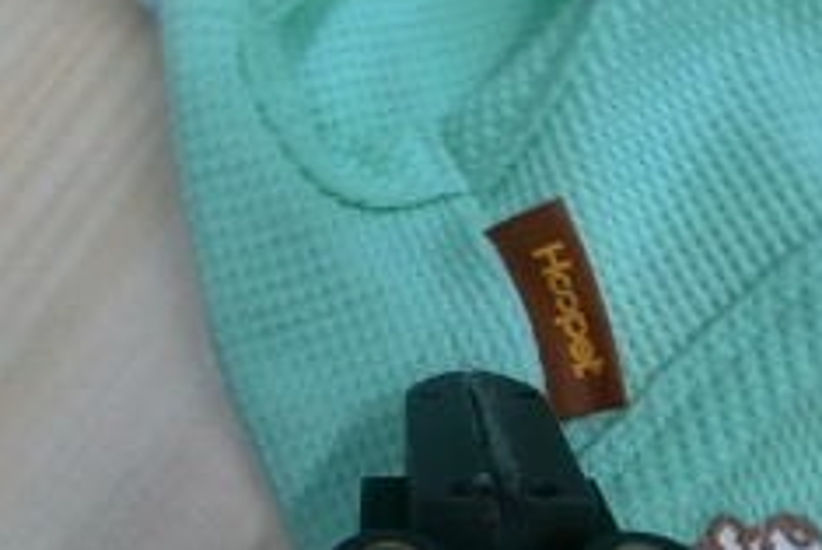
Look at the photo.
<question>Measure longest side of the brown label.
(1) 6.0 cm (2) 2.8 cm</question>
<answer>(2)</answer>
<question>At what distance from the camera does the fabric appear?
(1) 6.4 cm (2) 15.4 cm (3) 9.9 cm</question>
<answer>(3)</answer>
